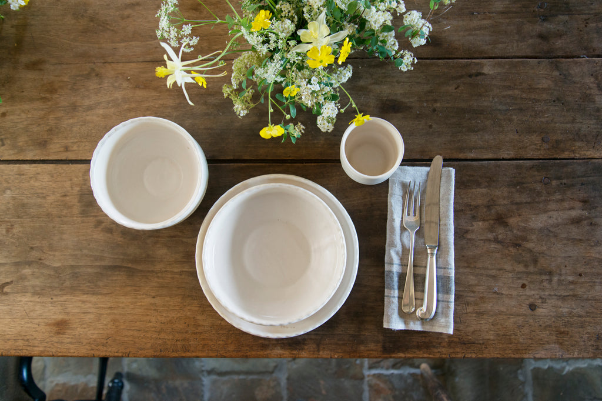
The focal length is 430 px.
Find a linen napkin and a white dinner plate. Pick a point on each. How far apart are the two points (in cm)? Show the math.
Linen napkin: pixel (421, 253), depth ≈ 65.5 cm
White dinner plate: pixel (338, 293), depth ≈ 61.1 cm
Offset across the image ≈ 14.0 cm
Depth offset = 65.5 − 61.1 = 4.4 cm
Distance = √(offset across the image² + depth offset²) = √(14.0² + 4.4²) = 14.7 cm
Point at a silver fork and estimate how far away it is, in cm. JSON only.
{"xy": [412, 228], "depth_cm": 65.3}
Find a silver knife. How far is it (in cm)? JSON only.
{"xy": [431, 239], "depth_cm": 64.3}
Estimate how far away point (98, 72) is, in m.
0.707
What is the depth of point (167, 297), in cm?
65.7
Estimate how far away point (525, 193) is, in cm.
67.1
